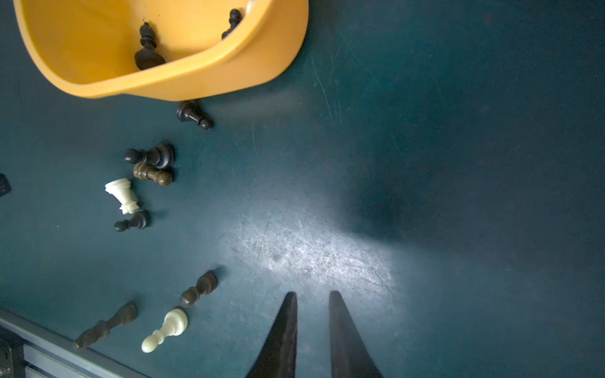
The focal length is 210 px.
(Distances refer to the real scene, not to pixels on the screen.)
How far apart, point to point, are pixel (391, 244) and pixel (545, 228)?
About 0.086 m
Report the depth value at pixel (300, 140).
About 0.157 m
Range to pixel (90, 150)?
About 0.214 m
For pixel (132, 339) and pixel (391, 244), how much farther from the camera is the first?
About 0.077 m
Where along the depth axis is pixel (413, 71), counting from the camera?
About 0.134 m
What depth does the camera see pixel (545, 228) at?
About 0.124 m
